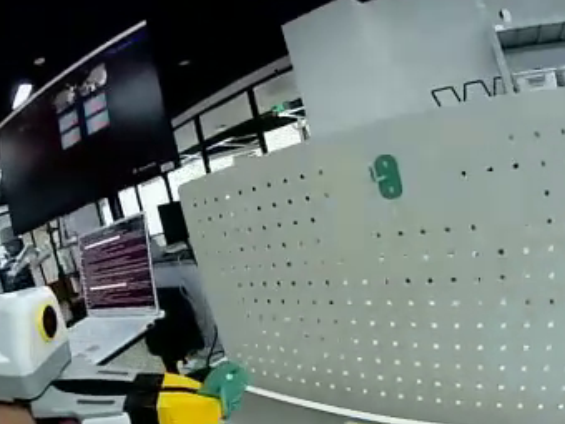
Which is more close to camera, the spot at x=476, y=158 or the spot at x=414, y=78? The spot at x=476, y=158.
Please tell me the depth of the spot at x=506, y=29 as seen from the camera. About 62.5 inches.
Report the depth value at the spot at x=525, y=258. About 10.5 inches.
